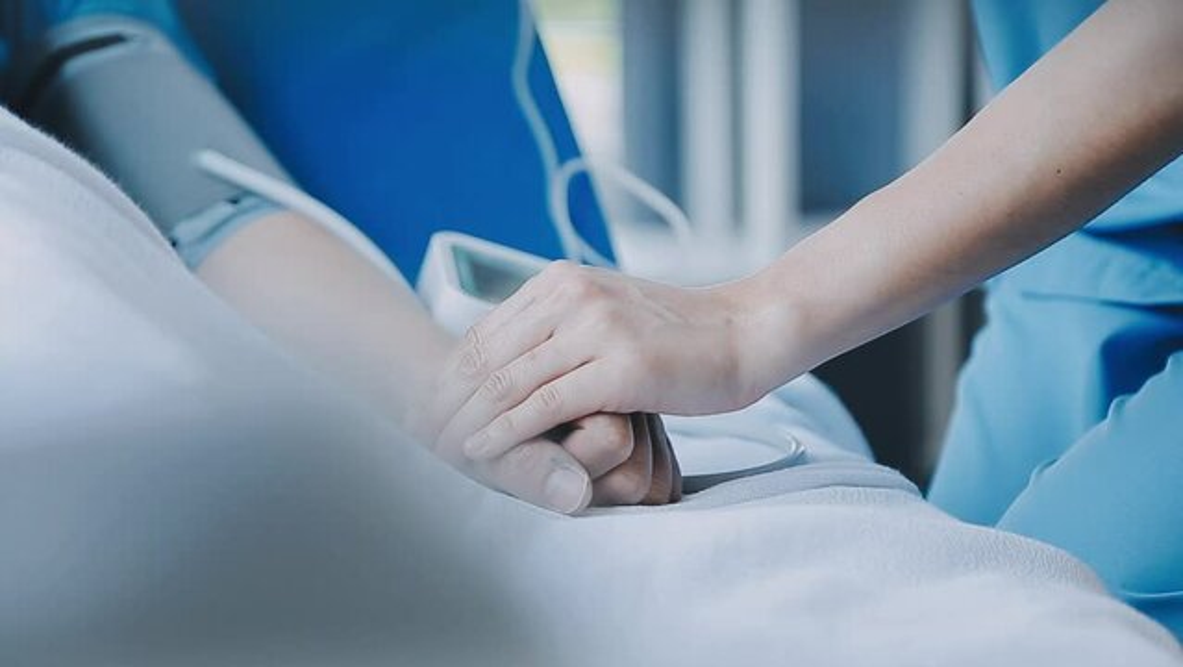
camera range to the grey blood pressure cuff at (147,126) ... 1316 millimetres
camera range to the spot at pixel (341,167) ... 1448 millimetres
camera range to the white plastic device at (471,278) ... 1243 millimetres
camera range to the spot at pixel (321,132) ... 1450 millimetres
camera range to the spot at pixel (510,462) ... 927 millimetres
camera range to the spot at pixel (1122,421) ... 1120 millimetres
